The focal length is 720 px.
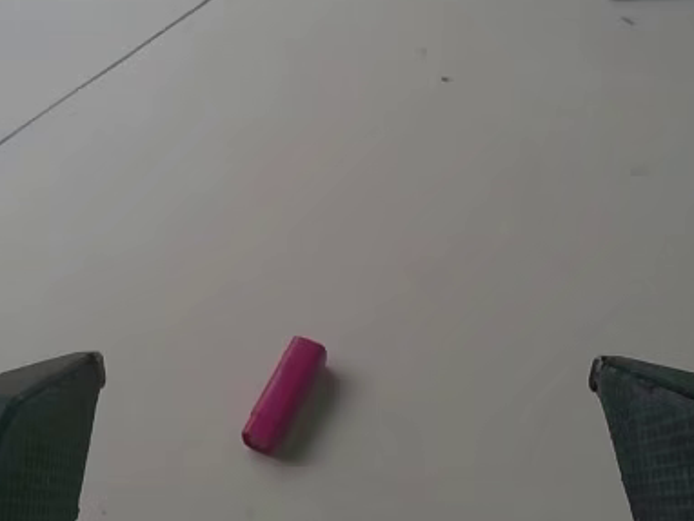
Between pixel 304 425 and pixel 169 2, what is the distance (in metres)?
0.24

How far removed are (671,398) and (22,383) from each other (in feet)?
0.25

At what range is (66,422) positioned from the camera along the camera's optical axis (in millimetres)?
83

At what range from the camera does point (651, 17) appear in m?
0.31

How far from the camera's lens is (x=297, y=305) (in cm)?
21.5

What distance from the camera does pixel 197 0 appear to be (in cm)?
34.2

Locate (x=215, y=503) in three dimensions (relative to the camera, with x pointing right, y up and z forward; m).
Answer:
(-0.033, -0.061, 0.172)

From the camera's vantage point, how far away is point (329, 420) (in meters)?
0.19

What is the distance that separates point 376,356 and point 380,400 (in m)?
0.01

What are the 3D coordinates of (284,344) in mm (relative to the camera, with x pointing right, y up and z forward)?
(-18, -24, 206)

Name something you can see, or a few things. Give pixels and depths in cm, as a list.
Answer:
- cap (284, 393): 18.8 cm

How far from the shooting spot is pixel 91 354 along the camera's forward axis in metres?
0.10

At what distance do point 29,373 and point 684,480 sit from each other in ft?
0.25

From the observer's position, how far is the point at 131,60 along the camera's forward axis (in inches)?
12.20

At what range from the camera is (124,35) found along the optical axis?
1.063ft
